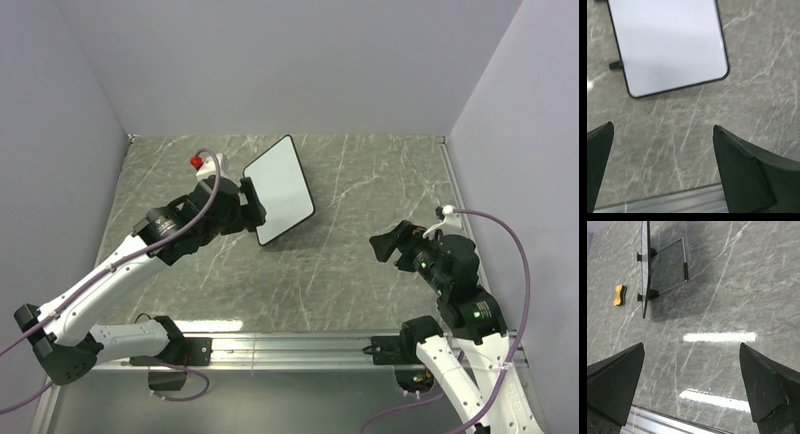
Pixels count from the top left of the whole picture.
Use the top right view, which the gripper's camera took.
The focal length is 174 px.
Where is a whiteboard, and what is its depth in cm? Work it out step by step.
Pixel: (668, 42)
Edge pixels: (618, 49), (719, 27)
Size in the image = √((719 − 618)² + (49 − 27)²) = 103 px
Physical size ≈ 20.6 cm
Depth = focal length × physical size / size in the image = 174 × 20.6 / 103 = 34.8 cm
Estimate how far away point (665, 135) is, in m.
0.427
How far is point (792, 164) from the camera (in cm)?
6.6
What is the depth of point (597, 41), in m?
0.367
